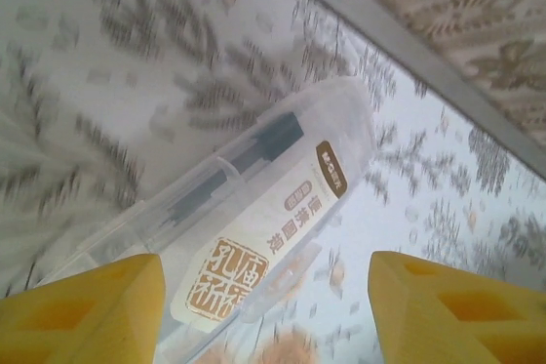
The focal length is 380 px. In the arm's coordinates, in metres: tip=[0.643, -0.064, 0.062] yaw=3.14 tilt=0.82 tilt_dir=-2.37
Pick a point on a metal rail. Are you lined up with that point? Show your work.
Metal rail: pixel (402, 32)
Spot straight below the gripper: (230, 256)
Error right in the picture: about 0.132 m
Error up in the picture: about 0.098 m
Picture right, in the arm's axes = (cos(yaw), sin(yaw)) = (cos(3.14), sin(3.14)) = (-1.000, 0.002)
Picture up, in the arm's axes = (-sin(yaw), cos(yaw)) = (-0.002, -1.000)
Move = error right * picture right + error up * picture up = 0.132 * (-1.000, 0.002) + 0.098 * (-0.002, -1.000) = (-0.132, -0.098) m
Target = tip + move = (0.643, -0.064) + (-0.132, -0.098) = (0.511, -0.162) m
Distance to move = sqrt((-0.132)^2 + (-0.098)^2) = 0.164 m
Lined up (within 0.02 m)? 0.164 >= 0.02, so no
